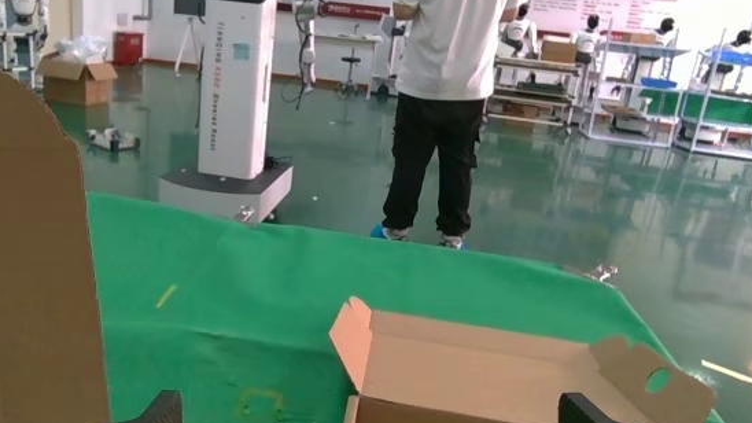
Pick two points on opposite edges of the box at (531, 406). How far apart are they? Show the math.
Physical span ≈ 27.8 cm
Opposite edges: (349, 400), (710, 412)
Apparent span = √((710 - 349)² + (412 - 400)²) = 361 px
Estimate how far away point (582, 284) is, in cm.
70.3
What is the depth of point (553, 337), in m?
0.594
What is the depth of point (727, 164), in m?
4.961
